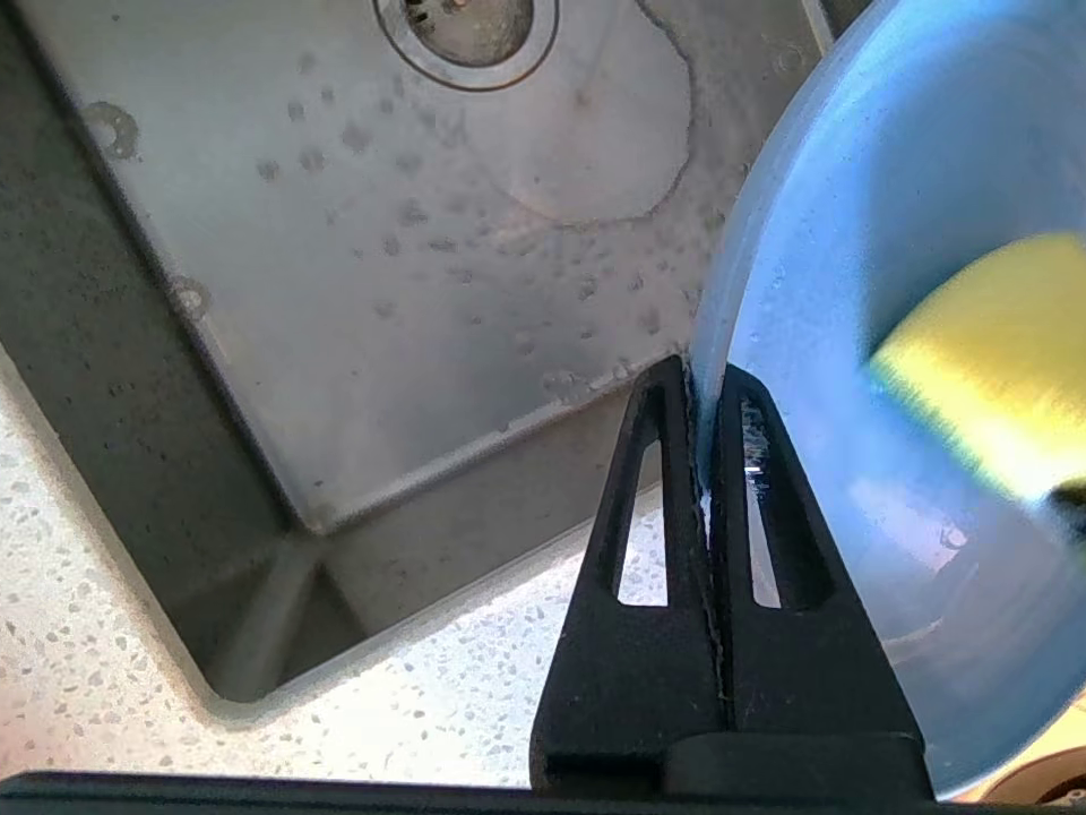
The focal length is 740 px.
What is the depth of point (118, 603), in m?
0.251
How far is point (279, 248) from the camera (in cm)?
44.0
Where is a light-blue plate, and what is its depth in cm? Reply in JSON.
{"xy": [915, 171], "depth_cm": 17.4}
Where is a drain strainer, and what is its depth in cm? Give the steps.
Location: (473, 43)
Endpoints: (394, 45), (550, 45)
Size in pixels = 550 - 394 = 156 px
Physical size ≈ 10.1 cm
Distance = focal length · physical size / size in pixels = 740 · 10.1 / 156 = 47.9 cm
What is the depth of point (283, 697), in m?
0.260
